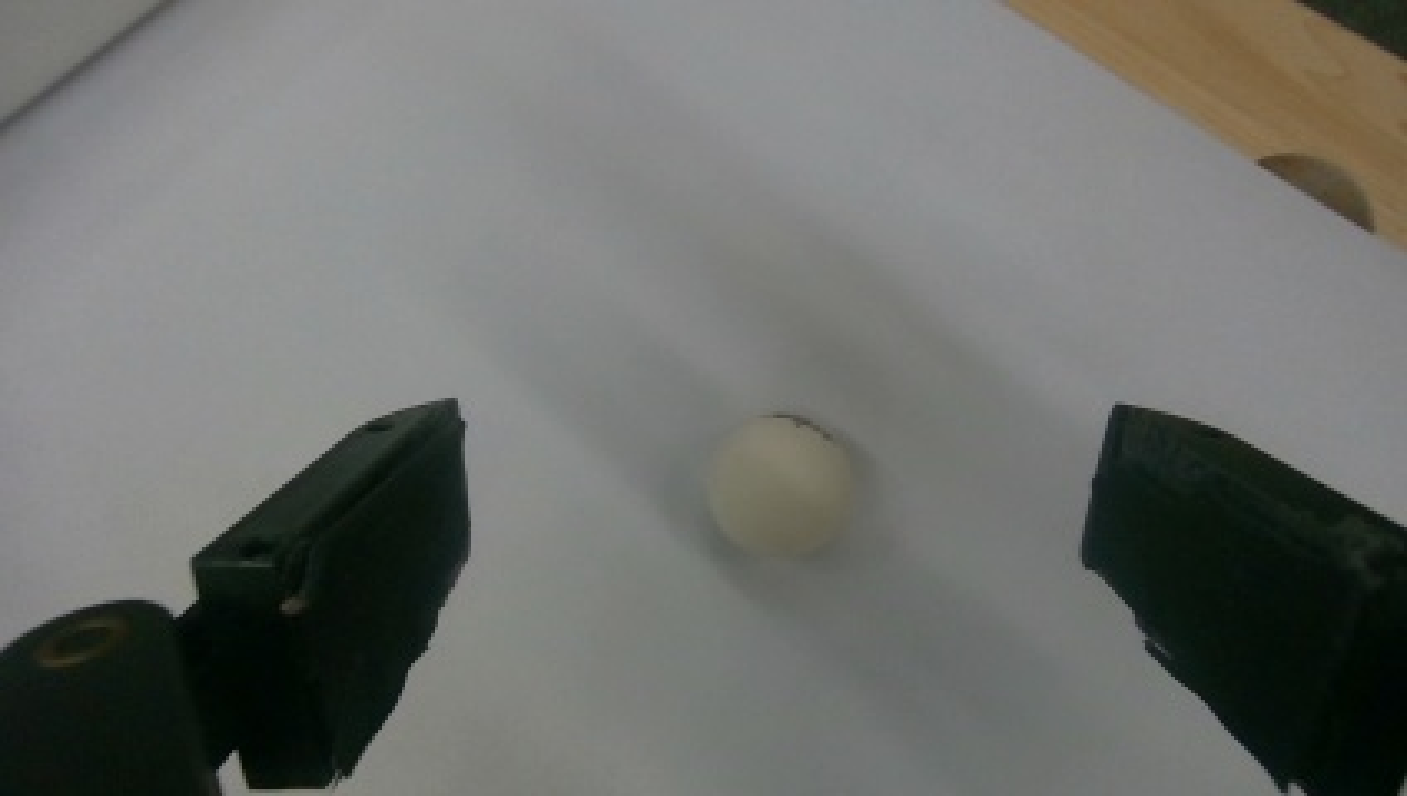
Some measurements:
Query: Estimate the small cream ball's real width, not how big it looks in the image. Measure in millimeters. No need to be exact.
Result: Around 40 millimeters
